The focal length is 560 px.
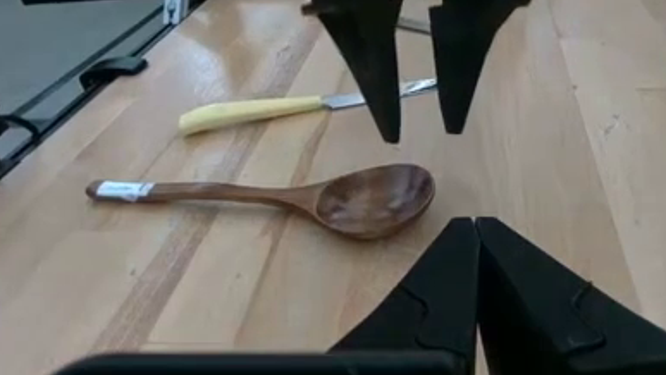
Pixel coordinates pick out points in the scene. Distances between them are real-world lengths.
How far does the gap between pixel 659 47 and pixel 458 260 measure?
1.512ft

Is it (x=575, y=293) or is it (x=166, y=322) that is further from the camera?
(x=166, y=322)

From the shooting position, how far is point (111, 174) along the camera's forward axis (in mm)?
422

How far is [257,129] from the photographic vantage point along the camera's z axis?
0.439 meters

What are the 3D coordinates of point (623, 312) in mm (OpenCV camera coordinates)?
(35, 15, 63)

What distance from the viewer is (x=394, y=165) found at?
33.7 centimetres

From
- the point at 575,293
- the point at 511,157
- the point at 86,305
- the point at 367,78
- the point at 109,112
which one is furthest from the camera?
the point at 109,112

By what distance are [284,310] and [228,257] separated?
0.188 feet

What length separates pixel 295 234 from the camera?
0.332 metres

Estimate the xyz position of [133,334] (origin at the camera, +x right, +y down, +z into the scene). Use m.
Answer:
(-0.097, 0.072, 0.297)

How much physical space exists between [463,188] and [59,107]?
0.388 meters

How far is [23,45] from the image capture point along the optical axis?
302.8 centimetres

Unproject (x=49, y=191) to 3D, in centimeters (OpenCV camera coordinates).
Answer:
(-19.4, 0.2, 41.7)

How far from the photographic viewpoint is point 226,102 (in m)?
0.451

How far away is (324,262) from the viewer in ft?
1.016

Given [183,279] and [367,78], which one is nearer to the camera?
[367,78]

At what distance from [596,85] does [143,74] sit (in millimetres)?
418

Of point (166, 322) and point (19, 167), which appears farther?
point (19, 167)

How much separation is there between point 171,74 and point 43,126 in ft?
0.379

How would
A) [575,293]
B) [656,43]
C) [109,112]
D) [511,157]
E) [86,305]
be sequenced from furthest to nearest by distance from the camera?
1. [109,112]
2. [656,43]
3. [511,157]
4. [86,305]
5. [575,293]

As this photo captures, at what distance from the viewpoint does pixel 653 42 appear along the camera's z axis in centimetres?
44.3

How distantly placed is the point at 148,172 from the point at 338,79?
6.75 inches

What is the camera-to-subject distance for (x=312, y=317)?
0.281 metres
